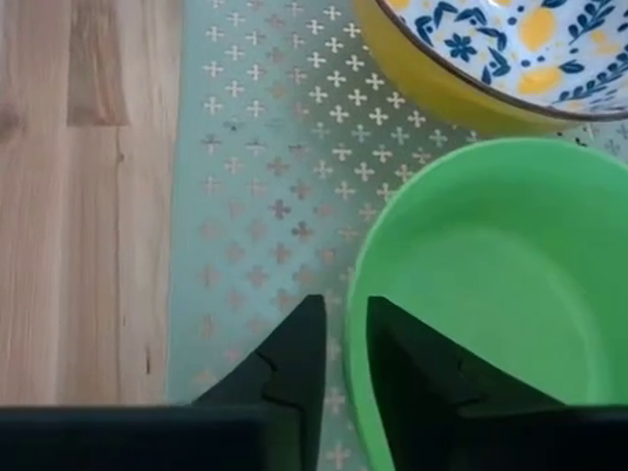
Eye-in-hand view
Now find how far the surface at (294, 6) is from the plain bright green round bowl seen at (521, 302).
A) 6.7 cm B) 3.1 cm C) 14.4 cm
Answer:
C
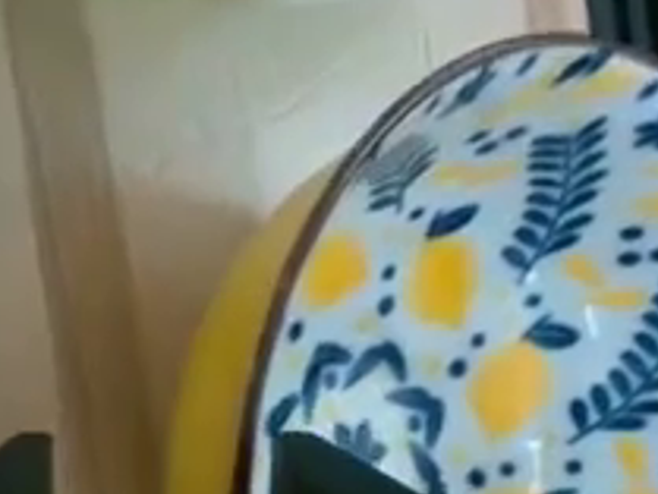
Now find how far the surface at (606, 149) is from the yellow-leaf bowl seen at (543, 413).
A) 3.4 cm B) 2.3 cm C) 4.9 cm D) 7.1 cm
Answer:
C
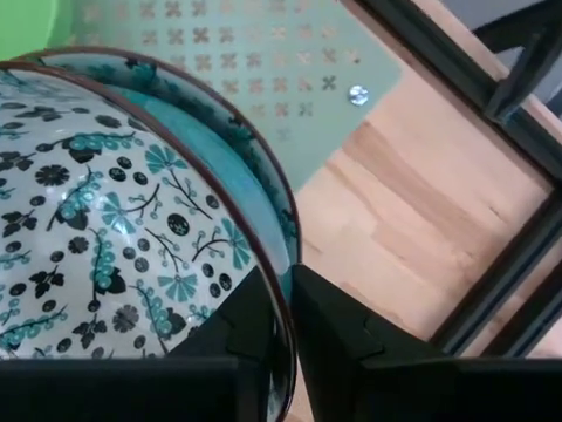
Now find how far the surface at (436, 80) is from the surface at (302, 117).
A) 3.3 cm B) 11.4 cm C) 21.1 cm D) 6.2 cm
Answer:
B
